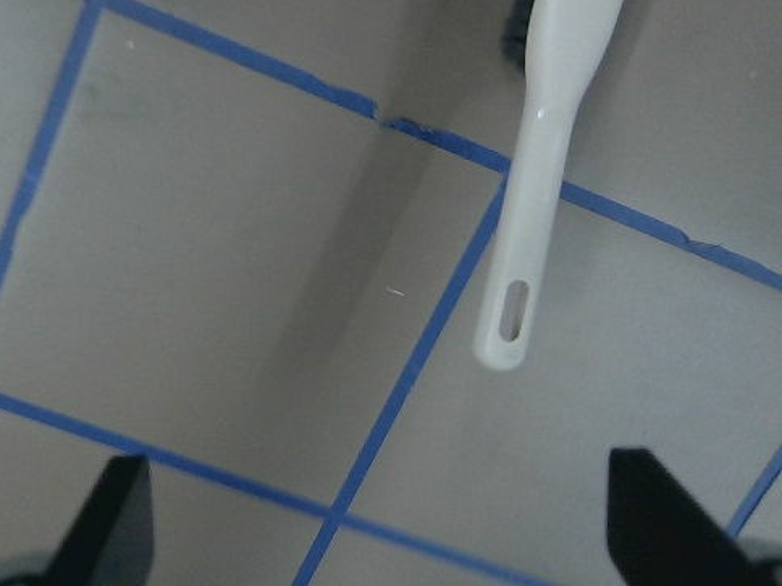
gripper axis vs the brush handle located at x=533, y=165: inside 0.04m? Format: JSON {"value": false}
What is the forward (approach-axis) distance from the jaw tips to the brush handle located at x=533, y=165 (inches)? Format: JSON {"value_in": 7.8}
